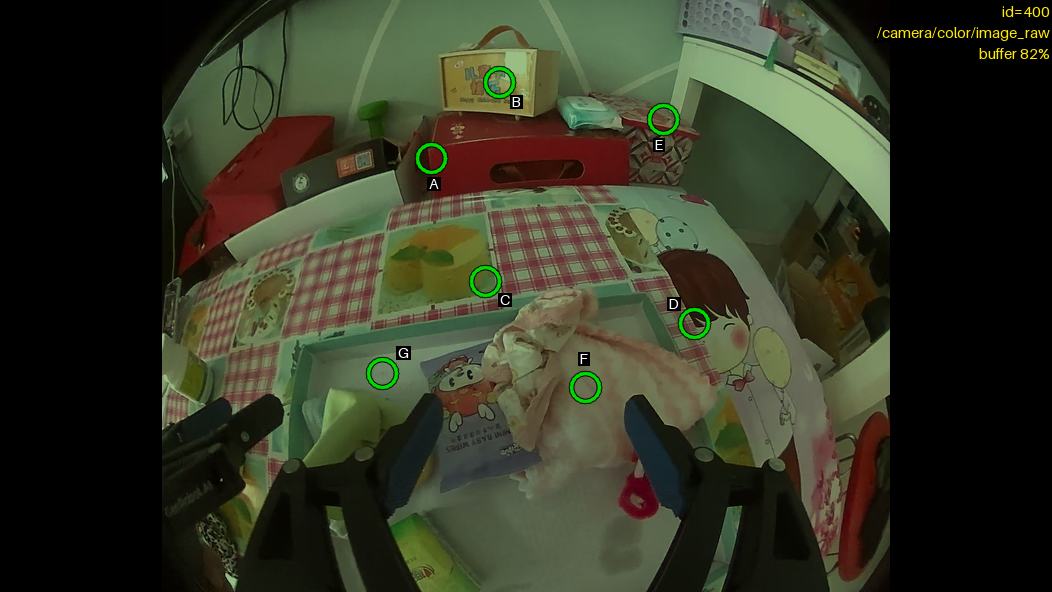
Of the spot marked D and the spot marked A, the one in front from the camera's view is the spot marked D.
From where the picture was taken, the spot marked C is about 10.1 inches away.
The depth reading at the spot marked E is 16.8 inches.
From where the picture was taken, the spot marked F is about 6.0 inches away.
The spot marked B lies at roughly 13.8 inches from the camera.
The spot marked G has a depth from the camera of 7.9 inches.
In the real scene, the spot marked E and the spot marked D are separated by 19.0 inches, point to point.
